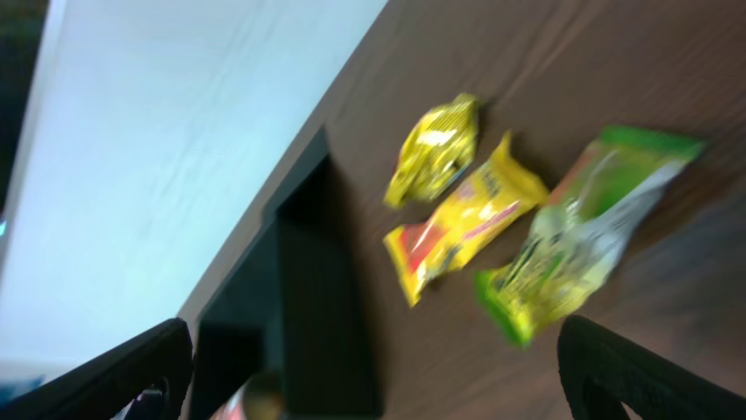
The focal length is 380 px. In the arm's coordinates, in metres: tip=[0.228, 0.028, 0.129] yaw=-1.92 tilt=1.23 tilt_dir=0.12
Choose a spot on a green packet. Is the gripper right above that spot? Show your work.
Green packet: at (607, 193)
Spot straight below the gripper: (620, 392)
Error right in the image ≈ 0.030 m (as if seen from straight overhead; perspective puts the point's pixel left of the landing spot)
Error up in the image ≈ 0.083 m
Image right, in the arm's axes = (cos(yaw), sin(yaw)) = (cos(-1.92), sin(-1.92)) = (-0.342, -0.940)
Image up, in the arm's axes = (-sin(yaw), cos(yaw)) = (0.940, -0.342)
Move = error right × image right + error up × image up = 0.030 × (-0.342, -0.940) + 0.083 × (0.940, -0.342) = (0.068, -0.057) m
New position = tip + move = (0.228, 0.028) + (0.068, -0.057) = (0.296, -0.029) m
Distance to move = √(0.068² + (-0.057)²) = 0.089 m
Lined up (within 0.02 m)? 0.089 ≥ 0.02, so no
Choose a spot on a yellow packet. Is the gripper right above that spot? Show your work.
Yellow packet: at (434, 246)
Spot straight below the gripper: (620, 392)
Error right in the image ≈ -0.080 m
Error up in the image ≈ 0.097 m
Image right, in the arm's axes = (cos(yaw), sin(yaw)) = (cos(-1.92), sin(-1.92)) = (-0.342, -0.940)
Image up, in the arm's axes = (-sin(yaw), cos(yaw)) = (0.940, -0.342)
Move = error right × image right + error up × image up = -0.080 × (-0.342, -0.940) + 0.097 × (0.940, -0.342) = (0.119, 0.042) m
New position = tip + move = (0.228, 0.028) + (0.119, 0.042) = (0.347, 0.070) m
Distance to move = √(0.119² + 0.042²) = 0.126 m
Lined up (within 0.02 m)? 0.126 ≥ 0.02, so no
